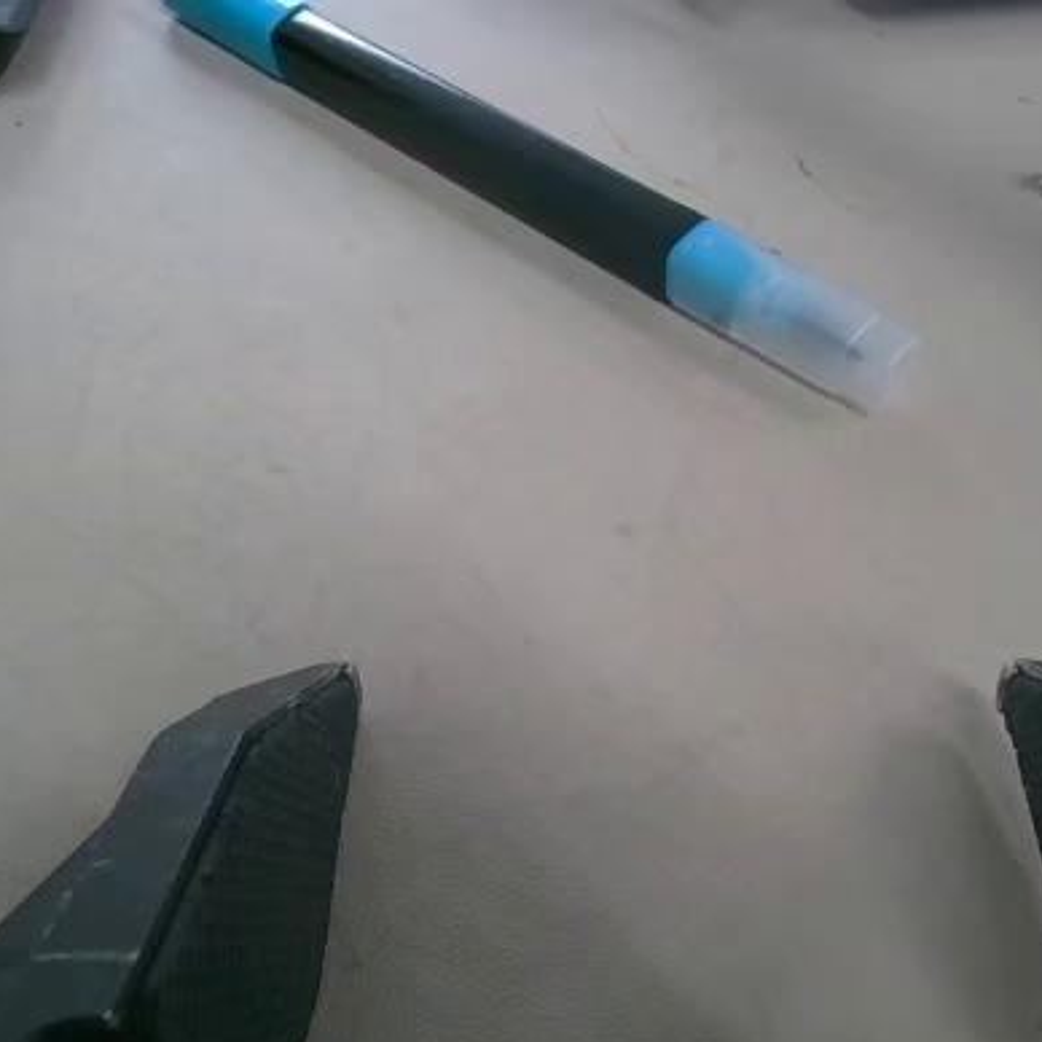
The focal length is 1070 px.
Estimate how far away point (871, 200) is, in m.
0.15
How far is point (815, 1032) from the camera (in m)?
0.09
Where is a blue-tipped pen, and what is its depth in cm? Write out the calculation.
Position in the image: (538, 202)
Edges: (516, 216), (559, 141)
Size in pixels = √((559 − 516)² + (216 − 141)²) = 86 px
Real size ≈ 1.2 cm
Depth = focal length × real size / size in pixels = 1070 × 1.2 / 86 = 14.9 cm
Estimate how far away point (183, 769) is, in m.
0.07
